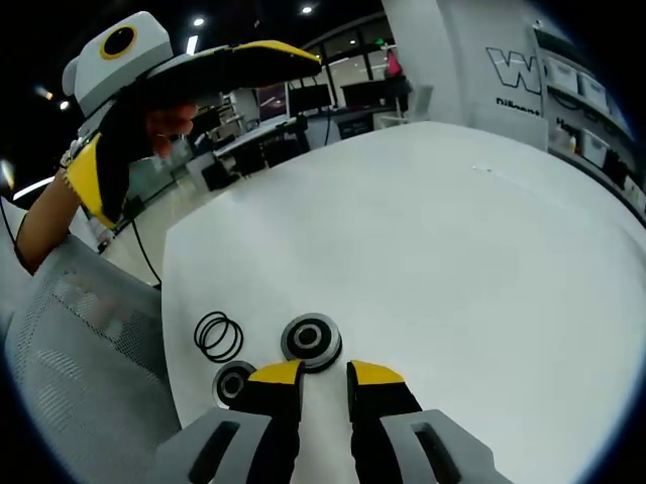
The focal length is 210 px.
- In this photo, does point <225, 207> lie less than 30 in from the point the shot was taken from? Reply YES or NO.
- YES.
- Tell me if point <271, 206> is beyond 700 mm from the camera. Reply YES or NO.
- NO.
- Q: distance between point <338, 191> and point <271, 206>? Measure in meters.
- 0.118 m.
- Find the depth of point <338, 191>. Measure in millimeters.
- 335 mm.
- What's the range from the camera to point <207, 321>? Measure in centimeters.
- 19.0 cm.
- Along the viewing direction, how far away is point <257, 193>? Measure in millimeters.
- 419 mm.
